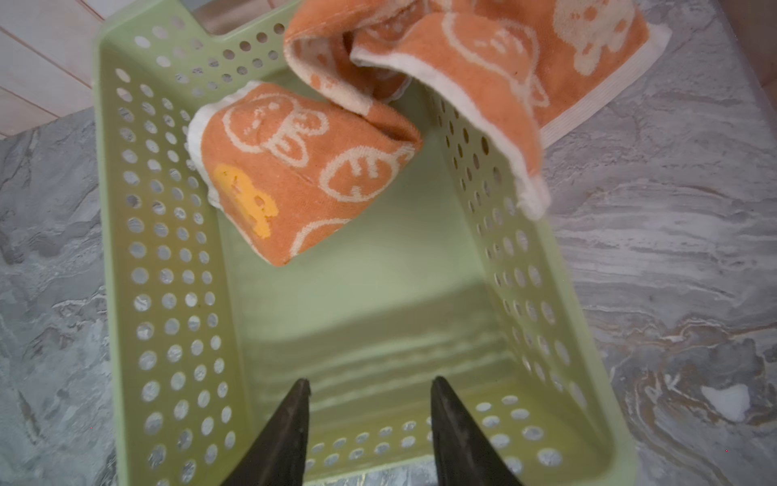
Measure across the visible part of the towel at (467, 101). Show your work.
True span ≈ 31.1 cm
Edge pixels: (192, 150), (646, 70)
Apparent span = √((646 − 192)² + (150 − 70)²) = 461 px
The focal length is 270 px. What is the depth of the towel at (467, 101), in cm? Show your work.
Depth = focal length × true span / apparent span = 270 × 31.1 / 461 = 18.2 cm
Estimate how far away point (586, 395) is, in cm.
9.9
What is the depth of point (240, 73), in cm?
22.3
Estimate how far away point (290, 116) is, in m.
0.161
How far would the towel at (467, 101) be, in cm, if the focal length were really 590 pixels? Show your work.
Depth = focal length × true span / apparent span = 590 × 31.1 / 461 = 39.8 cm
